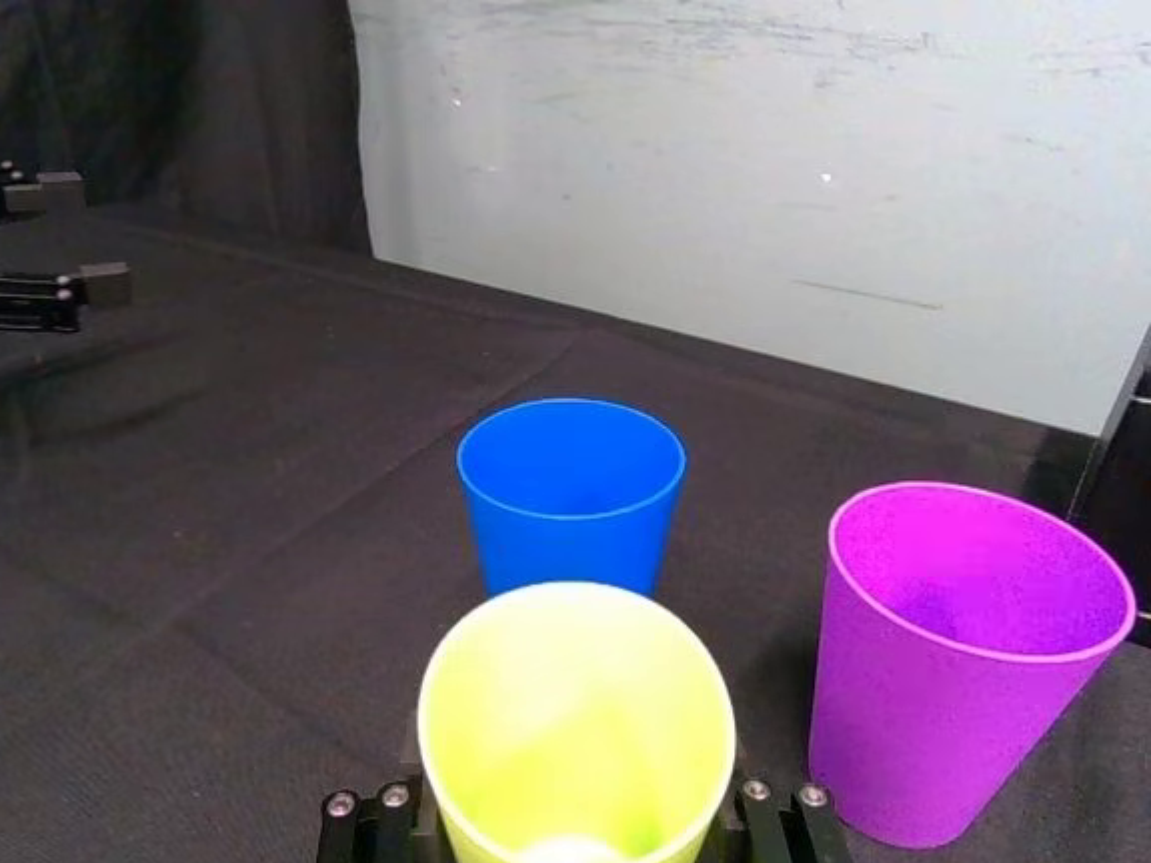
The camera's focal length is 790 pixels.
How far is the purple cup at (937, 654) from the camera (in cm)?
17.2
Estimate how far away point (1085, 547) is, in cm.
18.4
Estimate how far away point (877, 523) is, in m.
0.208
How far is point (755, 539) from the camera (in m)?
0.320
